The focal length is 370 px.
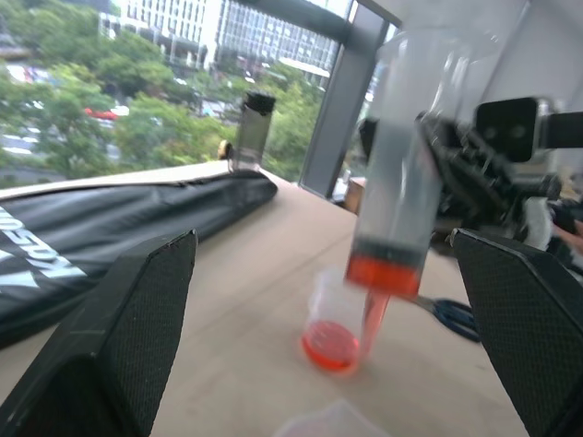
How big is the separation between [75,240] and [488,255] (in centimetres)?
40.3

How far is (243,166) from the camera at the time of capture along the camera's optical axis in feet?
2.62

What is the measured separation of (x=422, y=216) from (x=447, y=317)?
38.9 centimetres

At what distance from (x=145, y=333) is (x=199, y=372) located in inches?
10.83

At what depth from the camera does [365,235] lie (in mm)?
190

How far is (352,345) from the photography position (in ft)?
1.26

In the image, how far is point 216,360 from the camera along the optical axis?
33.0 cm

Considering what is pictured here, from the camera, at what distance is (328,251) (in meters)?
0.59

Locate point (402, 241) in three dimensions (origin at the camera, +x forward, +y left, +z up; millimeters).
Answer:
(183, -56, -12)

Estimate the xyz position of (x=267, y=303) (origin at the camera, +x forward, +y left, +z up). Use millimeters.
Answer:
(426, 27, -100)

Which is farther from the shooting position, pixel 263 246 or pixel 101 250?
pixel 263 246

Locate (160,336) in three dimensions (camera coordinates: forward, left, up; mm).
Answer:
(75, 27, -25)

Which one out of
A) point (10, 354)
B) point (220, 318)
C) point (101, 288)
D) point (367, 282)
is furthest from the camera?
point (220, 318)

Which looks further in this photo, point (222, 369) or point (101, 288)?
point (222, 369)

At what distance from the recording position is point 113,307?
0.202 feet

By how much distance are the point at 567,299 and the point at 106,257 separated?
39.3cm

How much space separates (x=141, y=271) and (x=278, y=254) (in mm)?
463

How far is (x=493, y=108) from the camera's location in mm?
212

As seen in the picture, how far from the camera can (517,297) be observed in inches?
2.88

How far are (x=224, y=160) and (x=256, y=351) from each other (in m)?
0.58

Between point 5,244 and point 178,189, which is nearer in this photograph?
point 5,244

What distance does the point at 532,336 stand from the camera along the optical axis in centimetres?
6.8

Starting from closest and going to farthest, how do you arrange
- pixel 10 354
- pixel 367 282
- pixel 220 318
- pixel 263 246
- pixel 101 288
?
pixel 101 288 < pixel 367 282 < pixel 10 354 < pixel 220 318 < pixel 263 246
